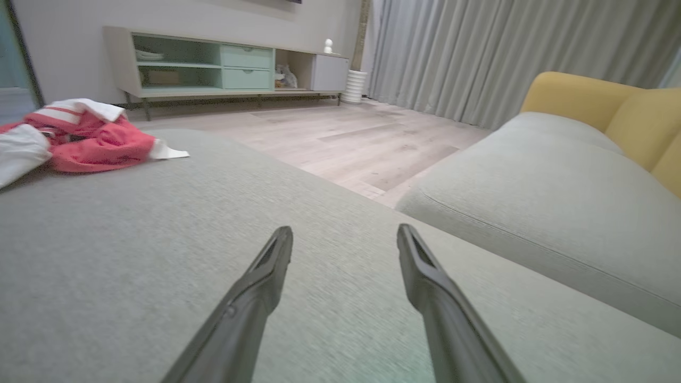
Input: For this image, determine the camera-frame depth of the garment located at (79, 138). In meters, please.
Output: 0.290 meters
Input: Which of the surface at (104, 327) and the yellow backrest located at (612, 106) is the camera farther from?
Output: The yellow backrest located at (612, 106)
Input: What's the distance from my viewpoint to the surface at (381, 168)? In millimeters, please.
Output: 1452 millimeters
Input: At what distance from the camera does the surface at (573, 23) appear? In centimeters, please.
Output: 233.2 centimeters
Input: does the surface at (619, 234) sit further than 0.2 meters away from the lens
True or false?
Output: True
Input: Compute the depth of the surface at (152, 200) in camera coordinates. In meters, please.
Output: 0.232 meters
